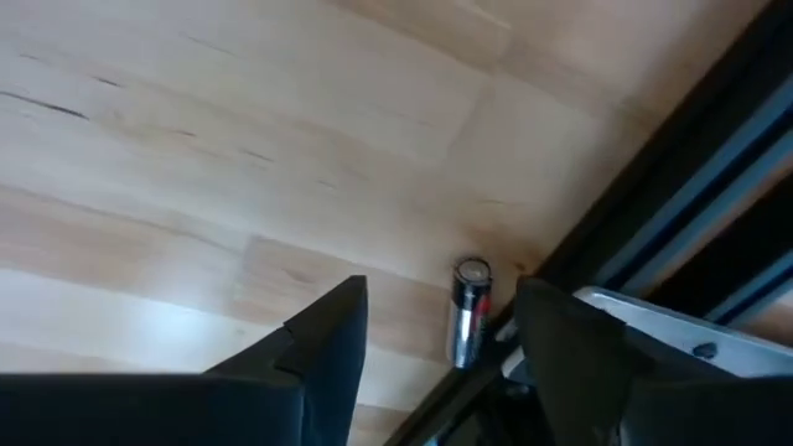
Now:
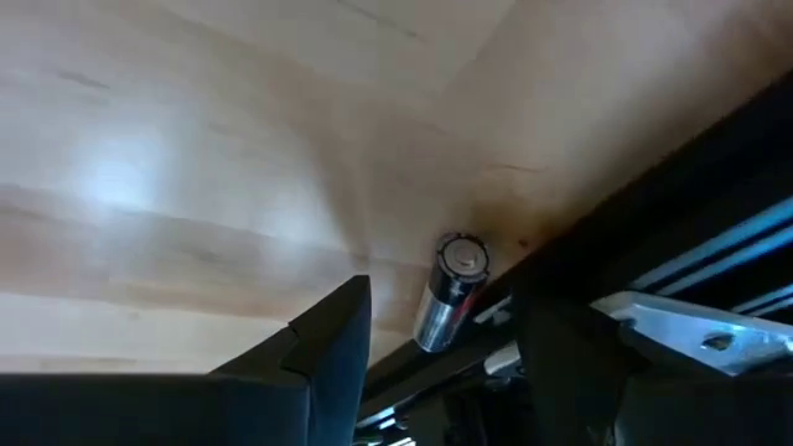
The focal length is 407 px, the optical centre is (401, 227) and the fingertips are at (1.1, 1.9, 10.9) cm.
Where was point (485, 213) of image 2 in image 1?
[483, 239]
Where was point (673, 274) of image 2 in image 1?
[625, 268]
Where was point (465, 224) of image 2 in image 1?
[471, 249]
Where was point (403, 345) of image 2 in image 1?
[446, 375]
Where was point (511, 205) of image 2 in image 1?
[502, 232]
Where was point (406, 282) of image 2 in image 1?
[438, 306]
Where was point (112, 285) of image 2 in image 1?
[231, 302]
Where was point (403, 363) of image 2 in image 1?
[444, 392]
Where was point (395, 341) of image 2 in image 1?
[438, 372]
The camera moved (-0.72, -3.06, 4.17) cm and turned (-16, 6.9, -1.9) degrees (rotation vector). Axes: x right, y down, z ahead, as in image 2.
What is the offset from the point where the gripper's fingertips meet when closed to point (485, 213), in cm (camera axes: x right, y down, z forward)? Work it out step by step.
Same point in image 1: (483, 239)
Lens distortion: small
Corrected for the turn = (483, 239) rotated by (16, -6.9, 1.9) degrees = (436, 126)
Parallax in y = 126 − 213 = -87 px
Pixels from centre = 126 − 227 = -101 px
Depth = (focal length × move down − pixels from centre × move ahead) ÷ parallax = (407 × (-3.06) − (-101) × 4.17) ÷ (-87) = (-1245.42 − (-421.17)) ÷ (-87) = -824.25 ÷ (-87) = 9.5 cm
Right of the camera = (x − centre x) × depth ÷ focal length = (485 − 401) × 9.5 ÷ 407 = 2.0 cm
Down from the camera = (y − centre y) × depth ÷ focal length = (213 − 227) × 9.5 ÷ 407 = -0.3 cm
Offset = (right, down, depth) − fingertips = (2.0, -0.3, 9.5) − (1.1, 1.9, 10.9) = (0.9, -2.2, -1.4) cm
Would the fingertips close on that exact spot? no
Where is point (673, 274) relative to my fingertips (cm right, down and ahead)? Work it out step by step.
Same point in image 1: (625, 268)
Lens distortion: small
Corrected for the turn = (625, 268) rotated by (16, -6.9, 1.9) degrees = (567, 161)
Parallax in y = 161 − 274 = -113 px
Pixels from centre = 161 − 227 = -66 px
Depth = (focal length × move down − pixels from centre × move ahead) ÷ parallax = (407 × (-3.06) − (-66) × 4.17) ÷ (-113) = (-1245.42 − (-275.22)) ÷ (-113) = -970.2 ÷ (-113) = 8.6 cm
Right of the camera = (x − centre x) × depth ÷ focal length = (673 − 401) × 8.6 ÷ 407 = 5.7 cm
Down from the camera = (y − centre y) × depth ÷ focal length = (274 − 227) × 8.6 ÷ 407 = 1.0 cm
Offset = (right, down, depth) − fingertips = (5.7, 1.0, 8.6) − (1.1, 1.9, 10.9) = (4.6, -0.9, -2.3) cm
Would the fingertips close on that exact spot? maybe
